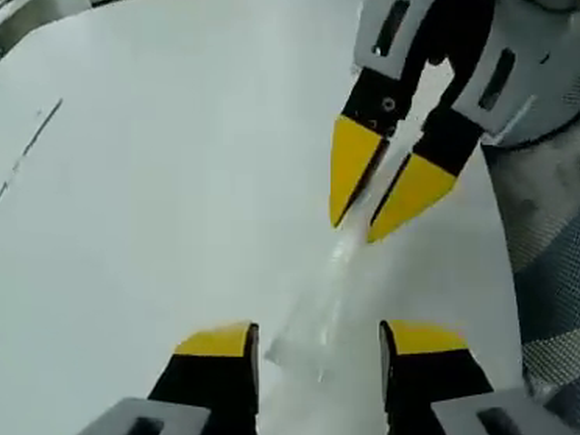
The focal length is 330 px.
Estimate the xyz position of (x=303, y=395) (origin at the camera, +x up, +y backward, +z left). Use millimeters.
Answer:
(-115, -190, -6)

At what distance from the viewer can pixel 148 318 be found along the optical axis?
22.8 cm

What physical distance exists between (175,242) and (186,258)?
19 millimetres

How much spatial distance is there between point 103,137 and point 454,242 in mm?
389

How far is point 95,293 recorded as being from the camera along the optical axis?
9.49 inches

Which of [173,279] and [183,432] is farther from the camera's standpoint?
[173,279]

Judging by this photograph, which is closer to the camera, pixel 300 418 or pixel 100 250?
pixel 300 418

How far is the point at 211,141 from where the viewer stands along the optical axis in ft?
1.055

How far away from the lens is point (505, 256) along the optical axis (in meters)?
0.219

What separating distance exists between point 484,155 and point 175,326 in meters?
0.314

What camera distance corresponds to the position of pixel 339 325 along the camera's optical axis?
8.39 inches

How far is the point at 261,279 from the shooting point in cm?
23.8

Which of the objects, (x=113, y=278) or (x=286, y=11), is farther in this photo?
(x=286, y=11)

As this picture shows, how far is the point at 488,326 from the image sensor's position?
0.194 meters

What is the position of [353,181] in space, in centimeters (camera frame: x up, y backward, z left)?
(1.5, -13.9, -2.7)

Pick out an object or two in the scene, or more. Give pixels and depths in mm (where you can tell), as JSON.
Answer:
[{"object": "clear plastic zip bag", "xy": [329, 301]}, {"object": "white table", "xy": [119, 186], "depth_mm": 303}]

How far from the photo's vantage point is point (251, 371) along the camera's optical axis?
8.6 cm

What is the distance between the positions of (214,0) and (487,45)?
623mm
